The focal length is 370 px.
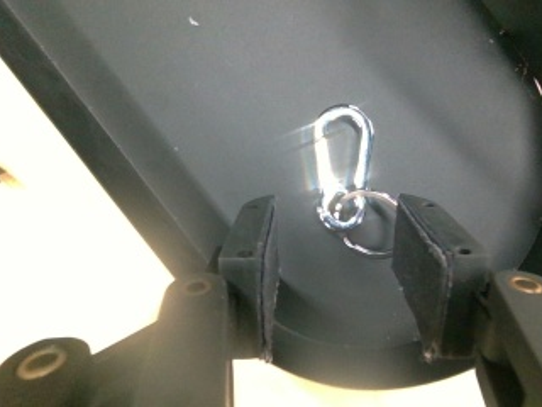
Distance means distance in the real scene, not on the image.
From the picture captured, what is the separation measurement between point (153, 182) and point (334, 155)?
0.075 meters

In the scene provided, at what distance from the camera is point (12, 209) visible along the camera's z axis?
16.5 centimetres

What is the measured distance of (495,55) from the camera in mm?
136

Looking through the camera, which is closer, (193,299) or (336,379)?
(193,299)

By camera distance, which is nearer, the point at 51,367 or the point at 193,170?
the point at 51,367

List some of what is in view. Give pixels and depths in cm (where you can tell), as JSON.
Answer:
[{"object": "silver carabiner", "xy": [341, 160], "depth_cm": 14.7}, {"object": "small key ring", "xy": [368, 224]}]

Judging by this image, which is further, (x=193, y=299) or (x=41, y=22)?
(x=41, y=22)

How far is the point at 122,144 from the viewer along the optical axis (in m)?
0.157

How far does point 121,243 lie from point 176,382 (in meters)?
0.120

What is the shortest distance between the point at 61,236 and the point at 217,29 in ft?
0.353

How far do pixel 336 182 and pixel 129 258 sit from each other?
92mm

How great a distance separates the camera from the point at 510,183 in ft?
0.454

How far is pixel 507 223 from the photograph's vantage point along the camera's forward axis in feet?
0.458

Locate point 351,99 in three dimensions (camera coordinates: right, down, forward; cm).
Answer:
(3.2, -4.2, 14.5)

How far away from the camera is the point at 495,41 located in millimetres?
136

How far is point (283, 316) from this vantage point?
153 millimetres

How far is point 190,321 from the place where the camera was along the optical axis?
0.206 feet

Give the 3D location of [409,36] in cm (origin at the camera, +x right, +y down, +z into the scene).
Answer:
(5.5, -6.6, 14.1)
